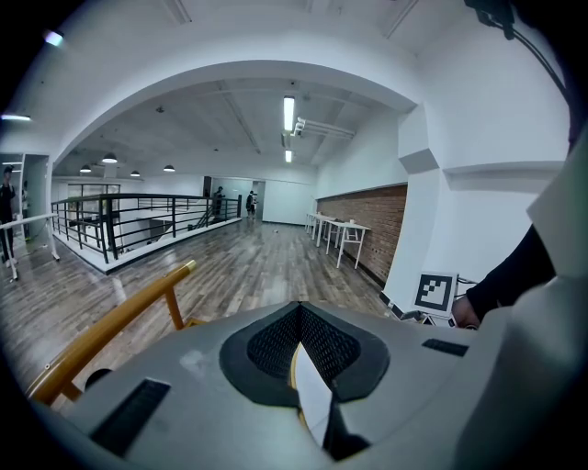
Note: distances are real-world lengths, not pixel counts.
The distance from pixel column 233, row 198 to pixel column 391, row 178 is 535.3 cm.
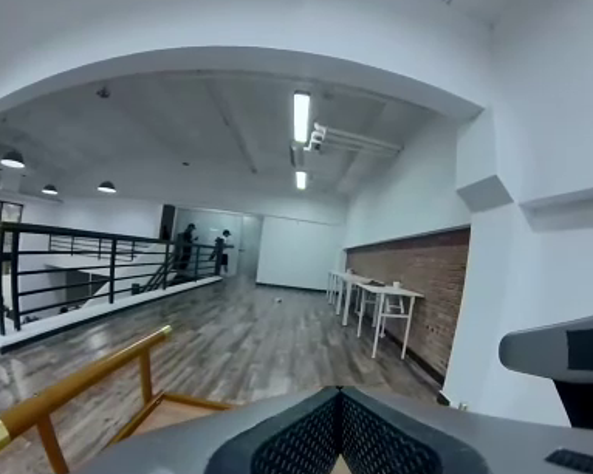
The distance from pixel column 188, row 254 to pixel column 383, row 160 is 458.3 cm.
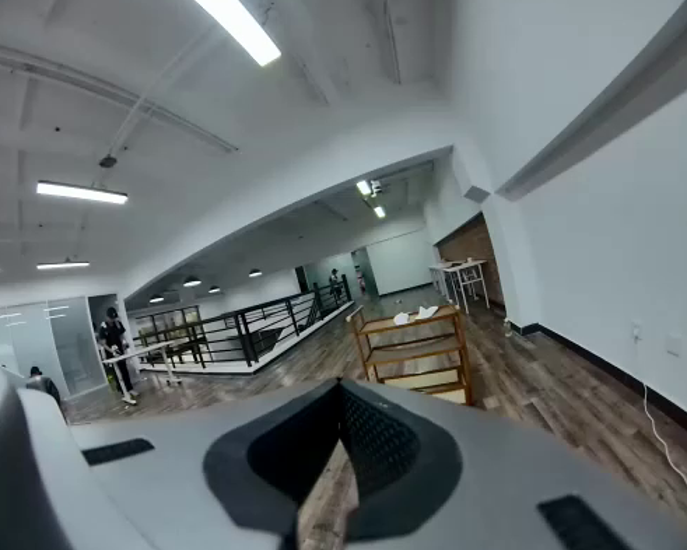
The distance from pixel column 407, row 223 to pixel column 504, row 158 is 408.5 cm.
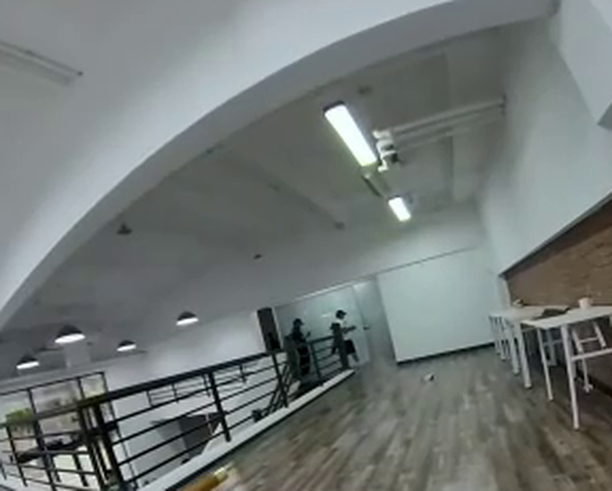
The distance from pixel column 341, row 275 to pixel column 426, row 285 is 136.5 cm.
